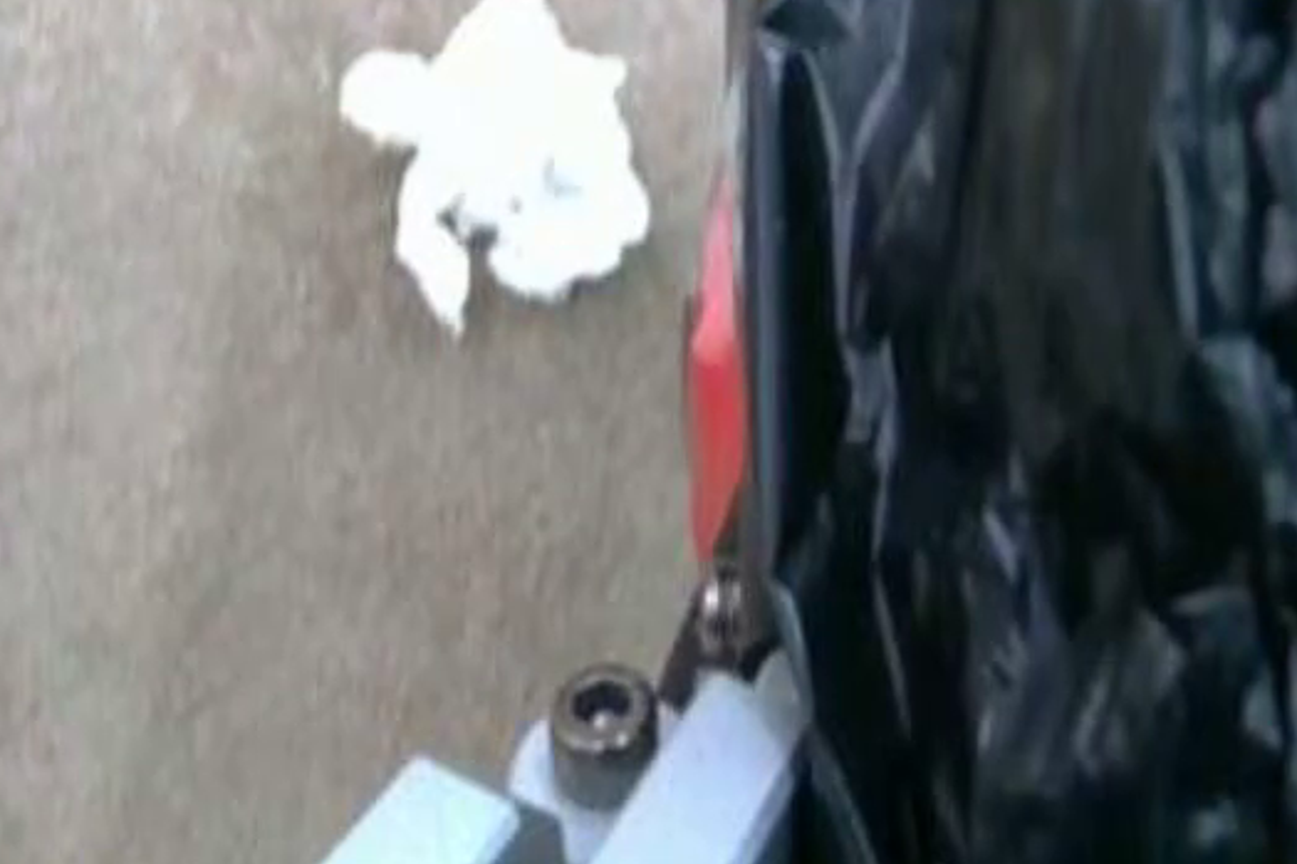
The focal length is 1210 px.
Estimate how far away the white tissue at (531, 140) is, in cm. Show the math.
Actual size: about 7.0 cm
Opposite edges: (399, 191), (620, 106)
Size in the image = sqrt((620 - 399)^2 + (191 - 106)^2) = 237 px
Distance = focal length * actual size / size in the image = 1210 * 7.0 / 237 = 35.7 cm
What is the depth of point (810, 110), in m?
0.113
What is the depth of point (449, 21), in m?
0.404
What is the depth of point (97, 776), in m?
0.302
